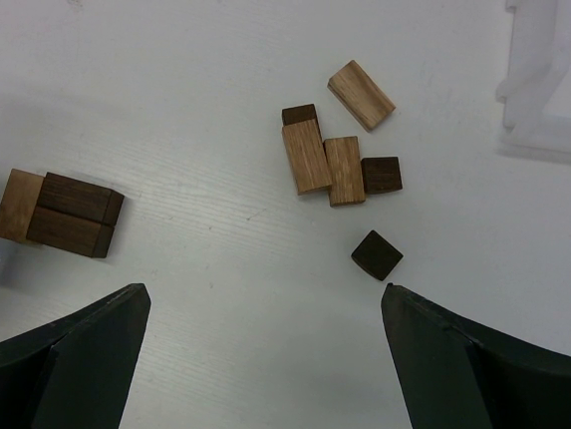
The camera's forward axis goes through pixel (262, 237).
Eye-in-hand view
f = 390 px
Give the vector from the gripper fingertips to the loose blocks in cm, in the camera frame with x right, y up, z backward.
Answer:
(6.1, 8.5, -19.7)
